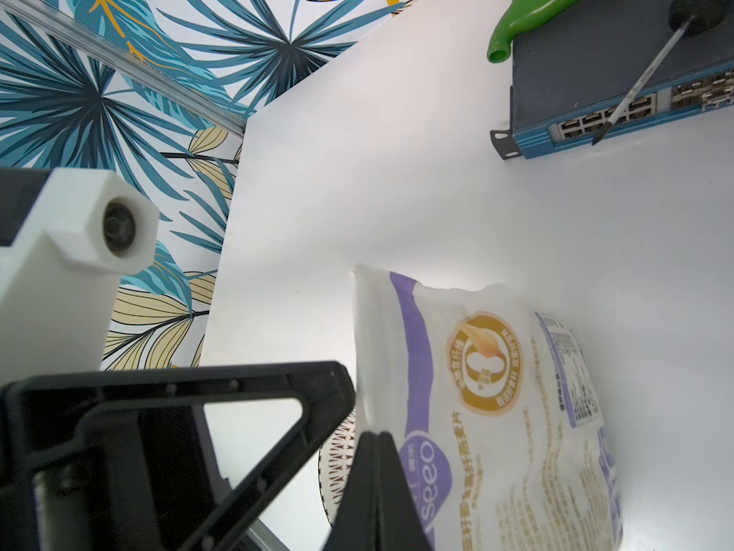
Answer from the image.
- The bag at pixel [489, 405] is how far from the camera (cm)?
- Around 13.5 cm
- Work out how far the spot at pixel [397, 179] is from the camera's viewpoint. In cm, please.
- Around 39.5 cm
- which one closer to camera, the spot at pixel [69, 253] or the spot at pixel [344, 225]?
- The spot at pixel [69, 253]
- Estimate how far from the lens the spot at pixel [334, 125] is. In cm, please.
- Around 51.4 cm
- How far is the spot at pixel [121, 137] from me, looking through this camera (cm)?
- Around 65.2 cm
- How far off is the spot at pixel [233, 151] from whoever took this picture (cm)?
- Around 82.6 cm
